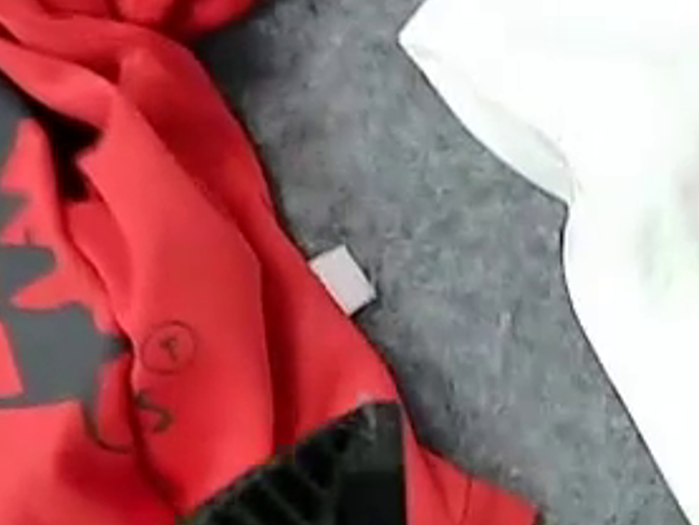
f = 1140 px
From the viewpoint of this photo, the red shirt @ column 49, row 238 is 240 millimeters away.
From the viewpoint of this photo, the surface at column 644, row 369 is 254 millimeters away.
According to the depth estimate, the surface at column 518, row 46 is 263 millimeters from the camera.
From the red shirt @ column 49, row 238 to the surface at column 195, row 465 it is 55 millimeters.
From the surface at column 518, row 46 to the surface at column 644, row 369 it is 80 millimeters.
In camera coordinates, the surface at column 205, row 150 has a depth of 262 millimeters.
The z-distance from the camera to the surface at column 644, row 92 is 255 millimeters.
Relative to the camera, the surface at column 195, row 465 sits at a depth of 242 millimeters.
